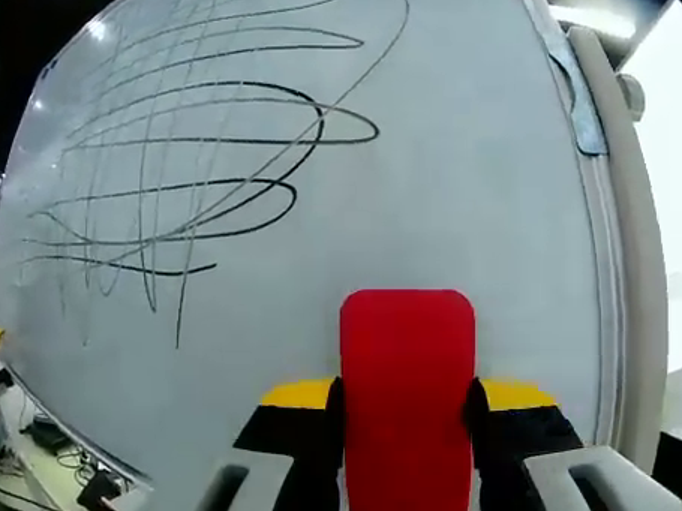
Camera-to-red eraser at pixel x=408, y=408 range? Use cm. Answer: 9.7
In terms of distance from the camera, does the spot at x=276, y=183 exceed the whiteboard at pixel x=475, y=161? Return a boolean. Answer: True
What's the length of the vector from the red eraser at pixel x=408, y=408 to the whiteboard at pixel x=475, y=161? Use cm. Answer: 12.0
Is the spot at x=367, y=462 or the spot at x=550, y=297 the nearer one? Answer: spot at x=367, y=462
